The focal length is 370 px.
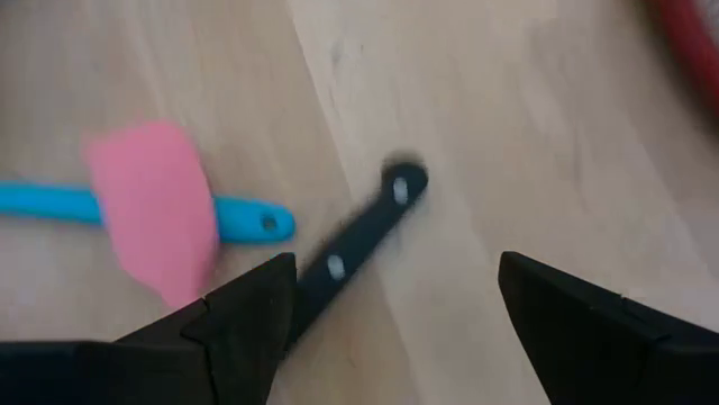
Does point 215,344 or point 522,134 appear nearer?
point 215,344

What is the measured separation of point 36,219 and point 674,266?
0.896ft

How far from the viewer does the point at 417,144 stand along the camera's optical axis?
0.17m

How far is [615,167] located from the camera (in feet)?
0.56

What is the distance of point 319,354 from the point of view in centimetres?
14.3

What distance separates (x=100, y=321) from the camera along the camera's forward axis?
0.14 m

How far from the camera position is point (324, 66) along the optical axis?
17.1cm

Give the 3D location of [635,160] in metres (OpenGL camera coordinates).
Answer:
(0.130, 0.021, -0.172)

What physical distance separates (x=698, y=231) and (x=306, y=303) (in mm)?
180

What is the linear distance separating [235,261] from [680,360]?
0.447ft

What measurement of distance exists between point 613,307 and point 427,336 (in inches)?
3.44

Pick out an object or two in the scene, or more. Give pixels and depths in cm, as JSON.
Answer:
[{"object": "black-handled knife", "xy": [358, 250], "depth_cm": 14.0}, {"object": "pink spatula", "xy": [155, 203], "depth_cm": 13.5}]

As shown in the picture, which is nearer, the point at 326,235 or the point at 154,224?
the point at 154,224

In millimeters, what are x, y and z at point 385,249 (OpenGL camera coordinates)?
(10, -19, -154)

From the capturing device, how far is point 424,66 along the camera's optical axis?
0.574 feet

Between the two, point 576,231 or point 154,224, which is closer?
point 154,224

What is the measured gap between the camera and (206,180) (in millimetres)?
137

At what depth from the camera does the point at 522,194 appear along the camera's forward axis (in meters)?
0.16
